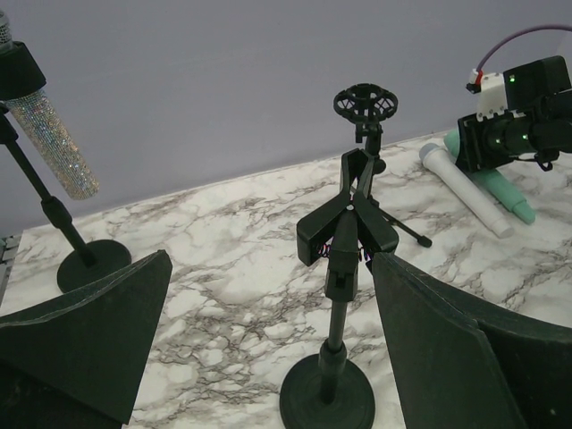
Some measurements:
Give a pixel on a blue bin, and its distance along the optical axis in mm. not in view
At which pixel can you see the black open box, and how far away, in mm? no black open box visible
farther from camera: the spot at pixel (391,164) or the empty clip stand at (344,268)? spot at pixel (391,164)
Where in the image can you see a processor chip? no processor chip in view
